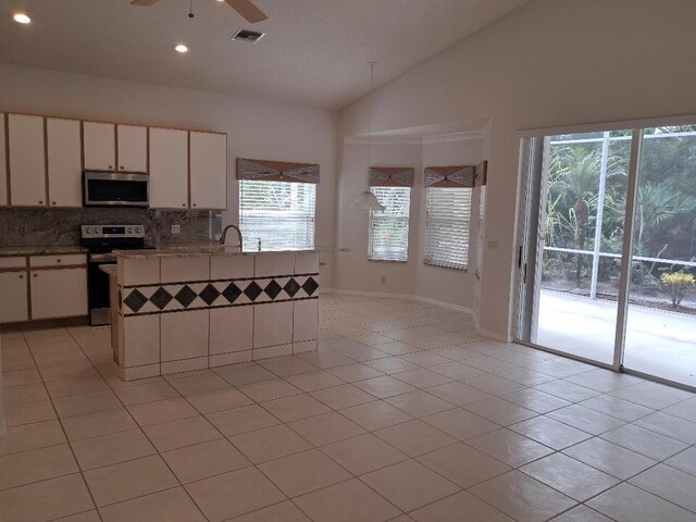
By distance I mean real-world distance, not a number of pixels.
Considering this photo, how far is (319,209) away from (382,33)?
2981 mm

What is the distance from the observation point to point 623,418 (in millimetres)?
3613

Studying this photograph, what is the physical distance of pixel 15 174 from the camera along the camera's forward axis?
529 cm

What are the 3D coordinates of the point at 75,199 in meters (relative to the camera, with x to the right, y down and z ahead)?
(-2.95, -0.67, 5.61)

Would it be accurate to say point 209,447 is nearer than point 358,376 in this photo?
Yes

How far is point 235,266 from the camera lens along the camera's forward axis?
4402 millimetres

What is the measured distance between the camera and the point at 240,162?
698 centimetres

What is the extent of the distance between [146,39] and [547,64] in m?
3.95

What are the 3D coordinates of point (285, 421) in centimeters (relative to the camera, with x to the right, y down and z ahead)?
(-41, 104, 336)

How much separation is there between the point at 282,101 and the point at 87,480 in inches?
227

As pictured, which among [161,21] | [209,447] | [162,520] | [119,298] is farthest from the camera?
[161,21]

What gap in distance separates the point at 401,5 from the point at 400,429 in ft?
12.7

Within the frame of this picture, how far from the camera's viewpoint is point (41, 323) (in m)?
5.45

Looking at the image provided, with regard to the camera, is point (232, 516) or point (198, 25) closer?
point (232, 516)

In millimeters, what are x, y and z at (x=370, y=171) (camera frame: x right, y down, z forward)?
(332, -1336, 7711)

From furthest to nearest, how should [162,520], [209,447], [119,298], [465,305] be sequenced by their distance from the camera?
1. [465,305]
2. [119,298]
3. [209,447]
4. [162,520]

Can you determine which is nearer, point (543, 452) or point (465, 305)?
point (543, 452)

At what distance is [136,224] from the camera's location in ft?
20.4

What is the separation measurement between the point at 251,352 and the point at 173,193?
8.44 ft

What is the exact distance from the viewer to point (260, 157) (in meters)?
7.20

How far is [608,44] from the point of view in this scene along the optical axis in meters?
4.47

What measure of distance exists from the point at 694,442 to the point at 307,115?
6.10 m

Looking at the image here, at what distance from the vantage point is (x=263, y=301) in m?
4.59
